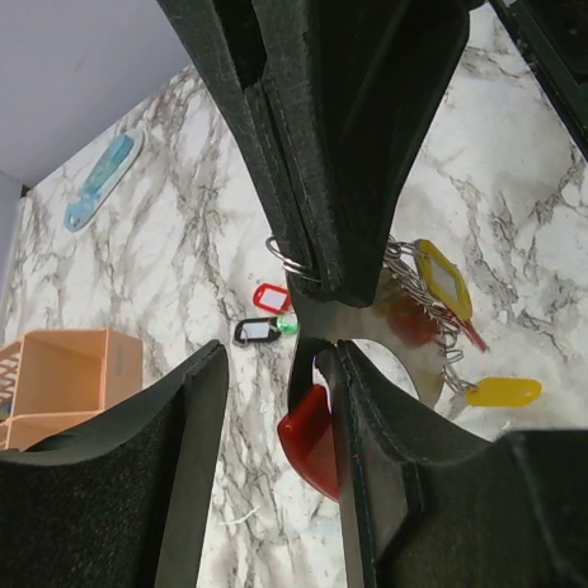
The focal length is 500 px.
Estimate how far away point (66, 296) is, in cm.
62.3
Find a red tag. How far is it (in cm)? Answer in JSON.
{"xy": [273, 299], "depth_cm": 42.2}
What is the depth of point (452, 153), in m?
0.38
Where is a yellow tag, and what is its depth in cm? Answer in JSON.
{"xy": [495, 390], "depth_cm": 29.9}
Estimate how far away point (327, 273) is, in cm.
11.2
